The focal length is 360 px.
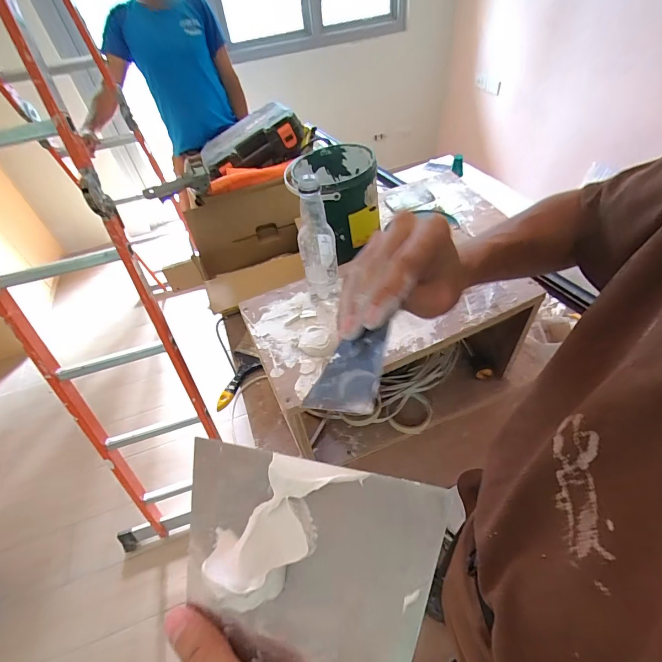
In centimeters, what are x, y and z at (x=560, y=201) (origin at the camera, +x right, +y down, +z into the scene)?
(23.2, -13.1, 36.8)

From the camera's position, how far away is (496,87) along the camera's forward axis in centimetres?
185.8

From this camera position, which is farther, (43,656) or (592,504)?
(43,656)

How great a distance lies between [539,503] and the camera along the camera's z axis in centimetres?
29.3

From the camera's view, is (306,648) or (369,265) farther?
(369,265)

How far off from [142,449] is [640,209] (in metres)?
1.674

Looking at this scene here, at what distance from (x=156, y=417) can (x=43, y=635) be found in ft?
2.539

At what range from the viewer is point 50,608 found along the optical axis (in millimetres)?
1196

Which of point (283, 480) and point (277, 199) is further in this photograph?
point (277, 199)

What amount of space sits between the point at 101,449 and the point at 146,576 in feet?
1.643

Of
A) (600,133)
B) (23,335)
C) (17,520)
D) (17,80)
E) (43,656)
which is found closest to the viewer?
(23,335)

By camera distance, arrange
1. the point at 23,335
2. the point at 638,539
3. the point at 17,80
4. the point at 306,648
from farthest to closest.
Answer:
1. the point at 17,80
2. the point at 23,335
3. the point at 638,539
4. the point at 306,648

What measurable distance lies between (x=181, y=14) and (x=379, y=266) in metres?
2.006

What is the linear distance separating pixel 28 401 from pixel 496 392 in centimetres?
208.1

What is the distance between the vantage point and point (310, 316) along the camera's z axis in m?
0.573

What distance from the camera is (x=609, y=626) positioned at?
0.228 m

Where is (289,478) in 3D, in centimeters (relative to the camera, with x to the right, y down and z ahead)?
(-2.1, 7.4, 18.3)

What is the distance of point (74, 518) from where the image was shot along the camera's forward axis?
1374mm

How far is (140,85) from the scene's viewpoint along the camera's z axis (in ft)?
5.704

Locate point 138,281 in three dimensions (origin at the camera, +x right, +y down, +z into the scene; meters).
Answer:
(-0.464, -0.119, 0.873)

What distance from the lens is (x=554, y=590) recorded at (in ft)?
0.881

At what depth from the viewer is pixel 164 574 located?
121.1 centimetres

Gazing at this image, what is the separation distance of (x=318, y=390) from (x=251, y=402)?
588 mm
